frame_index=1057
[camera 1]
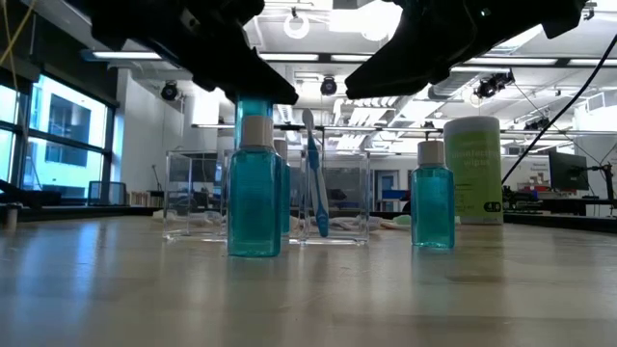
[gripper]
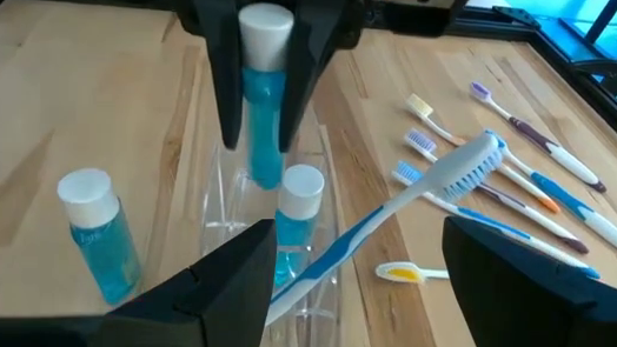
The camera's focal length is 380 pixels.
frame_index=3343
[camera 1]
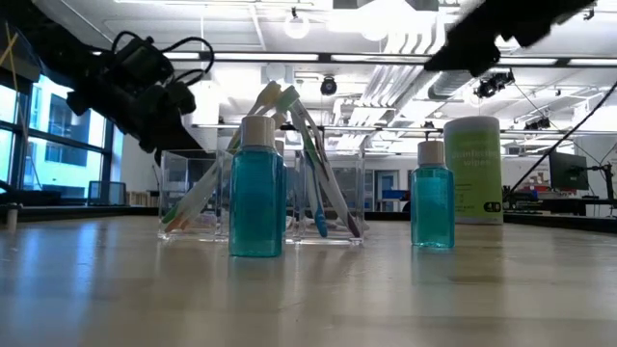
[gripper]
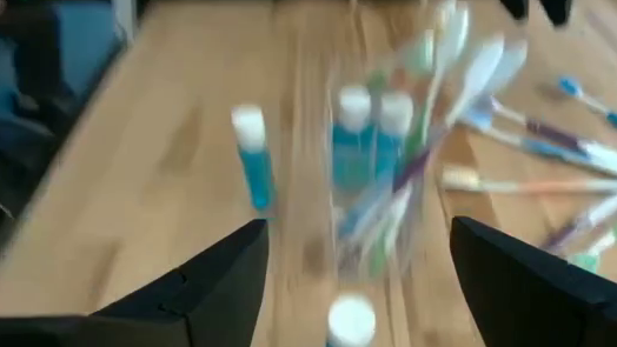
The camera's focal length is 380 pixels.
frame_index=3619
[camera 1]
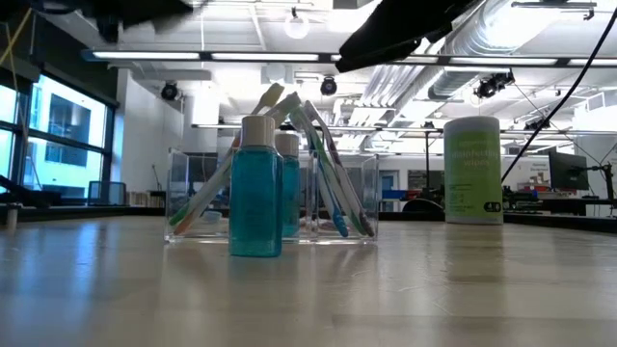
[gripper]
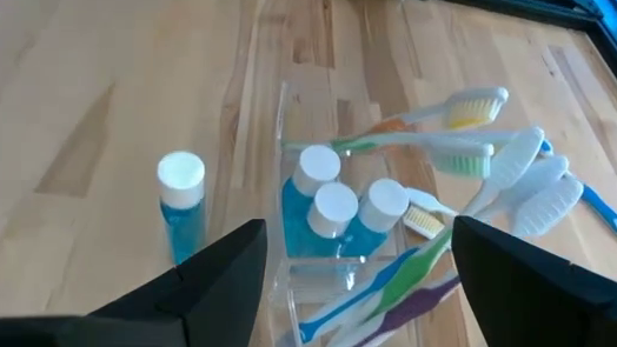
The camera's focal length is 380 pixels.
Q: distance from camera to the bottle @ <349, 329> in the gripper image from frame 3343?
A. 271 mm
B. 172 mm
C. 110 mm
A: B
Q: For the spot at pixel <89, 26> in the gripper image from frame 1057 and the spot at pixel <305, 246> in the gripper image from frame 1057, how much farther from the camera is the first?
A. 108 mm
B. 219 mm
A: B
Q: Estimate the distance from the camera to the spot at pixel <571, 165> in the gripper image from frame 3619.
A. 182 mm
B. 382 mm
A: B
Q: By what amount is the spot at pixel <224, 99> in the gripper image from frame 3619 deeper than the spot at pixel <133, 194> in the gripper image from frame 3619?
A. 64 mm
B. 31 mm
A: A
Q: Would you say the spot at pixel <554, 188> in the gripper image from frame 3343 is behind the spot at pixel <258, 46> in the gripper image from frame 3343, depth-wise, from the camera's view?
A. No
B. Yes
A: A
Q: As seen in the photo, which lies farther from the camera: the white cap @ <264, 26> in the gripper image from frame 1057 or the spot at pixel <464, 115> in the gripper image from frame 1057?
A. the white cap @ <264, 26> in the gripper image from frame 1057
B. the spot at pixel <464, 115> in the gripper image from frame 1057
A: B
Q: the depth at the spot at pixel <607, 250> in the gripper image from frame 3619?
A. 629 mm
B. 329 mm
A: B
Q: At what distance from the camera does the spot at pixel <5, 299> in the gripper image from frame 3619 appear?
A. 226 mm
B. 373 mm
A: A
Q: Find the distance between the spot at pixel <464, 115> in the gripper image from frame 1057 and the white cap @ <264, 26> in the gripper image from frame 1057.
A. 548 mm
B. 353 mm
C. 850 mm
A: B
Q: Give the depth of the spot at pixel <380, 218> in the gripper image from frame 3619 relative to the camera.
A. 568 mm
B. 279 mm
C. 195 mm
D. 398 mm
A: C
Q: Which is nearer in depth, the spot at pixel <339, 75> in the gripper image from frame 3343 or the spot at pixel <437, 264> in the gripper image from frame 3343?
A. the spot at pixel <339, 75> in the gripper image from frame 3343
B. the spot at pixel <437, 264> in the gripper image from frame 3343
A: B
